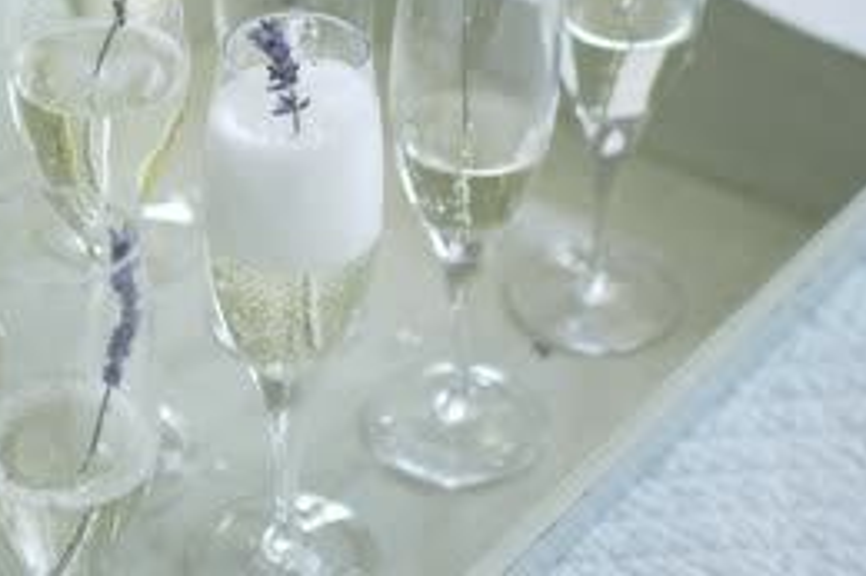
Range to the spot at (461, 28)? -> 101.3 cm
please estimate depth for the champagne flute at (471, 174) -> 102.2 cm
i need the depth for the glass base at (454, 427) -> 106.1 cm
